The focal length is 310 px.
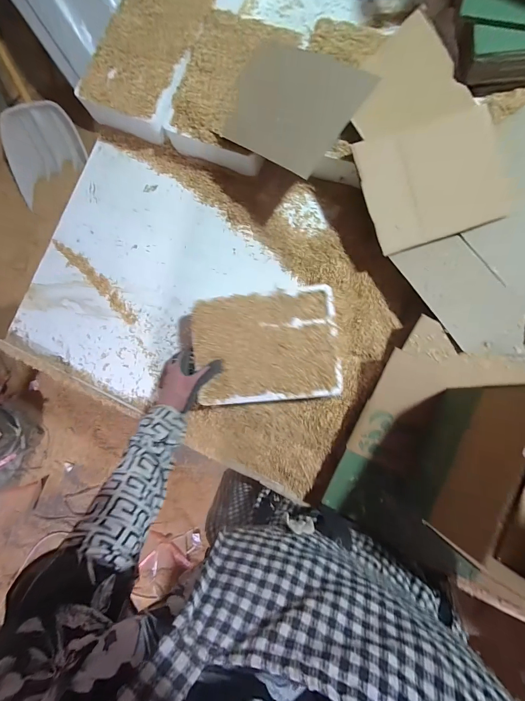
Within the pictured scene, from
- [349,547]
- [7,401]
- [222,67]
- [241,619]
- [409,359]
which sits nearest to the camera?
[241,619]

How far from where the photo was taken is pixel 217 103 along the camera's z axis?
54.5 cm

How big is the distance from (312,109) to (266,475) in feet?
2.19

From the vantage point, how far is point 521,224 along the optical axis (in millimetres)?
521

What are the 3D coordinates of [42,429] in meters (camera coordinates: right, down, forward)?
(-1.028, 0.368, 1.428)

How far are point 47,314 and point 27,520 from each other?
4.613 ft

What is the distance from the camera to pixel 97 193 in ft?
2.13

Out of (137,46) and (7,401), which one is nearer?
(137,46)

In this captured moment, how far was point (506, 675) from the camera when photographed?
56.30 inches

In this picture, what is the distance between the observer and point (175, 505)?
1435mm

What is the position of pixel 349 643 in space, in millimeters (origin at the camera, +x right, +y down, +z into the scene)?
(57, 192, 200)

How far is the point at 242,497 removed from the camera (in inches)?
22.64

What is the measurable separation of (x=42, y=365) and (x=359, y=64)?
32.14 inches

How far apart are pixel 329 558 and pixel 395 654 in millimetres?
82

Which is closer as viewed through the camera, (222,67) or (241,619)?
(241,619)

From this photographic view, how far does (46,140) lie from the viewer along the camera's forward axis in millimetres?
1414

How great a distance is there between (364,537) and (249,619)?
0.875ft

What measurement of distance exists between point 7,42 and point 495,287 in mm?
2244

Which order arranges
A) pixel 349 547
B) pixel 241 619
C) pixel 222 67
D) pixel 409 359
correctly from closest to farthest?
pixel 241 619, pixel 349 547, pixel 409 359, pixel 222 67

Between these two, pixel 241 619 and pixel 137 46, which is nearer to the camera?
pixel 241 619

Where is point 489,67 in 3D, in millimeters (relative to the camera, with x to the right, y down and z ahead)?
(388, -483, 522)

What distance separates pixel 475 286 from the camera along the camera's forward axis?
540 mm

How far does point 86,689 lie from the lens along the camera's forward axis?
0.16m
